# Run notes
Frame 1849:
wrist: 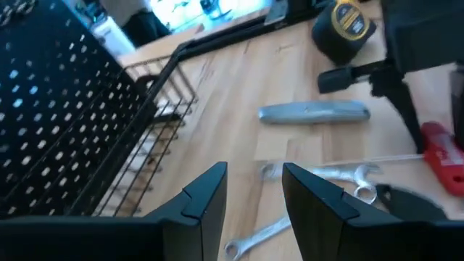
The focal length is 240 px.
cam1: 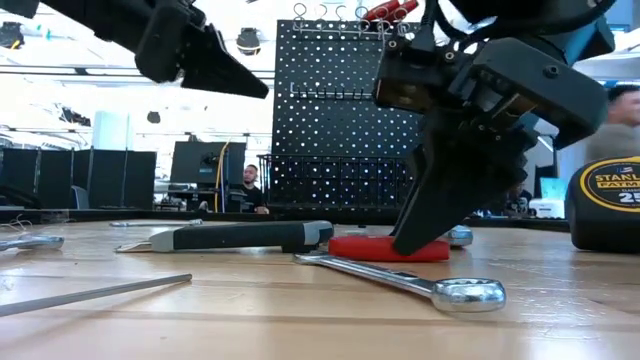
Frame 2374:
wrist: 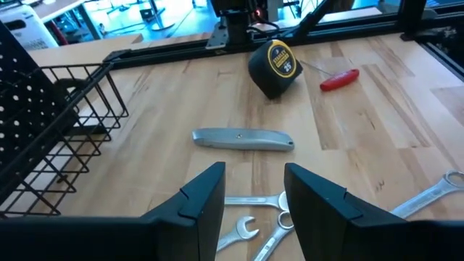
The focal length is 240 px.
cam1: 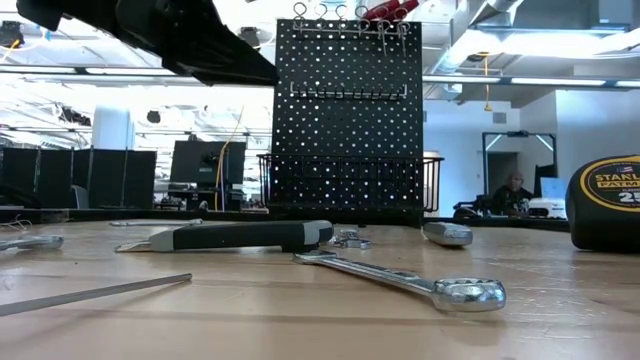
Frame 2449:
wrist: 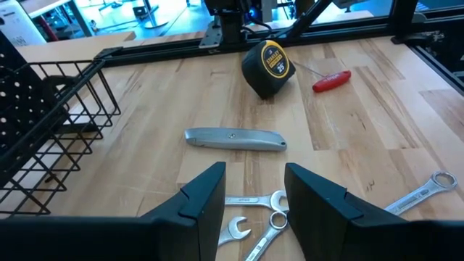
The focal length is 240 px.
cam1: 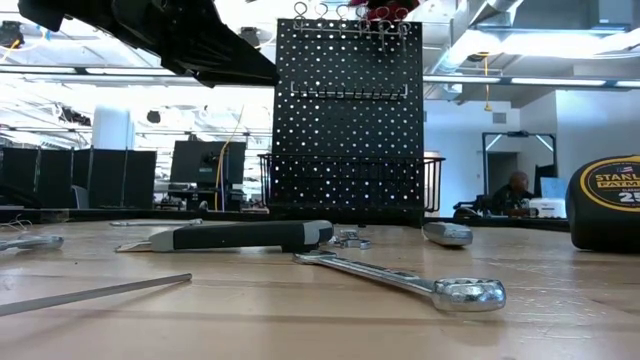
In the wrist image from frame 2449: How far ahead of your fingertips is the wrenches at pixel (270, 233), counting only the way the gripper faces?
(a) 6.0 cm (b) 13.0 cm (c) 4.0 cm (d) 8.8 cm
(d) 8.8 cm
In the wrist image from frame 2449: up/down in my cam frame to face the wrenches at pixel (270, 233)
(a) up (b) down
(b) down
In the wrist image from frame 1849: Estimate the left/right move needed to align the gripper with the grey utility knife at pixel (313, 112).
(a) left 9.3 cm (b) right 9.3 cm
(b) right 9.3 cm
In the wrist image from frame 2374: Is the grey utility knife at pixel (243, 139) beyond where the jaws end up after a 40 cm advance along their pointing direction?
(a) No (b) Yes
(a) No
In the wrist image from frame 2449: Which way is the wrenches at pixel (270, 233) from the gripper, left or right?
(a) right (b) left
(a) right
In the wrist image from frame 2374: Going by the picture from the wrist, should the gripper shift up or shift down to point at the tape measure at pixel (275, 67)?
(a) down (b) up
(b) up
